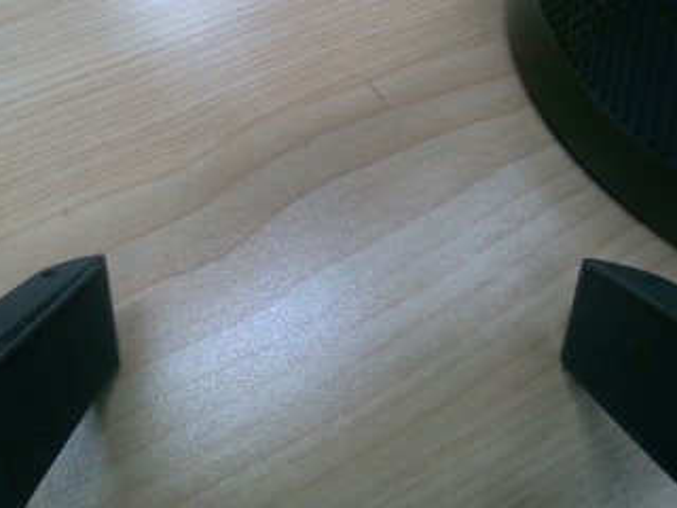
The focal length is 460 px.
Tell me the distance from the viewpoint to point x=193, y=187. (Unit: millimeters) Use a full sentence. Point x=193, y=187 appears at a camera distance of 118 mm.
Tell me the distance from the viewpoint to point x=525, y=341. (Unit: millimeters) Use a full sentence. Point x=525, y=341 appears at a camera distance of 107 mm.
Tell me the distance from the viewpoint to point x=104, y=149. (Unit: millimeters) Use a full sentence. Point x=104, y=149 appears at a camera distance of 121 mm.
Tell me the distance from the viewpoint to point x=498, y=458. (Unit: millimeters) Use a full sentence. Point x=498, y=458 appears at a camera distance of 96 mm.
Tell me the distance from the viewpoint to point x=659, y=269. (Unit: millimeters) Use a full sentence. Point x=659, y=269 appears at a camera distance of 117 mm.
